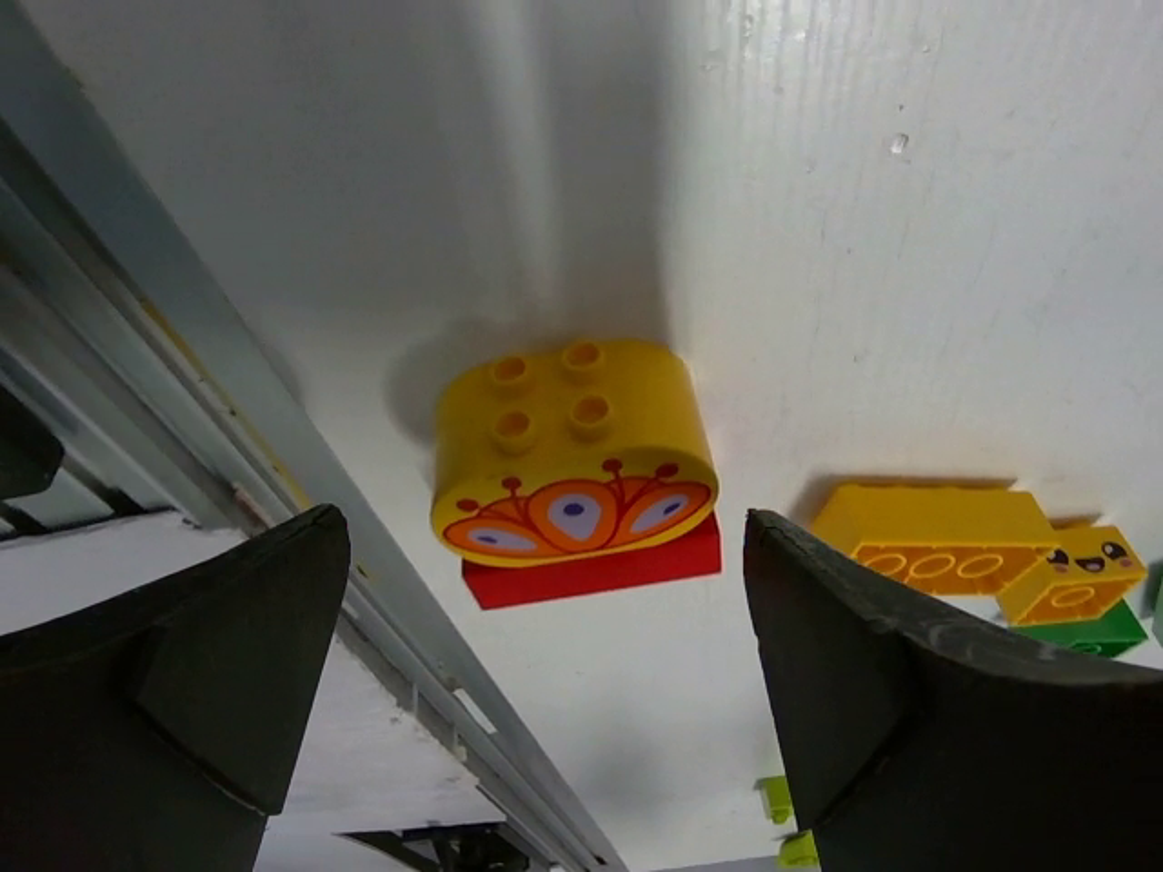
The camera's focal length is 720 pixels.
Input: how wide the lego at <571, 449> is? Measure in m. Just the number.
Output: 0.057
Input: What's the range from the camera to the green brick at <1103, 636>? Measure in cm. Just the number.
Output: 26.5
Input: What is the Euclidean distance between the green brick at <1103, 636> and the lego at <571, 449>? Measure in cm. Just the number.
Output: 24.6
